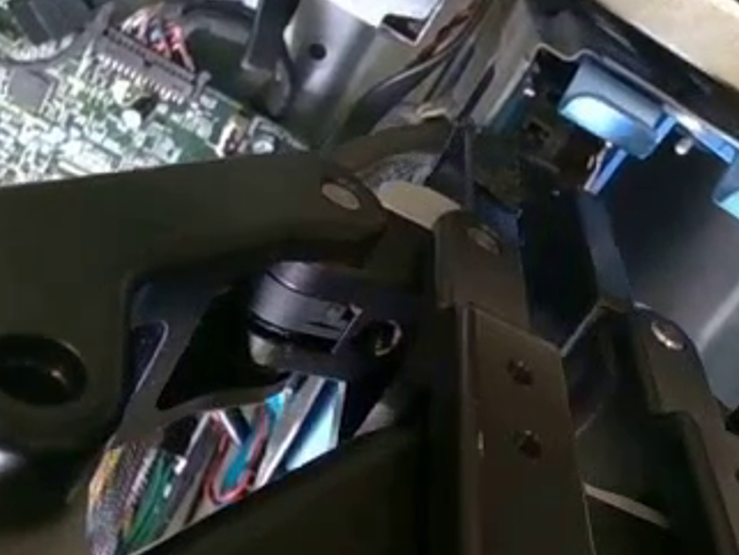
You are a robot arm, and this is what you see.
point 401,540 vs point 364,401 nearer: point 401,540
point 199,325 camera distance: 10.6 cm
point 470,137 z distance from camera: 14.8 cm
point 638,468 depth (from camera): 9.8 cm
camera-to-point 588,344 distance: 12.1 cm
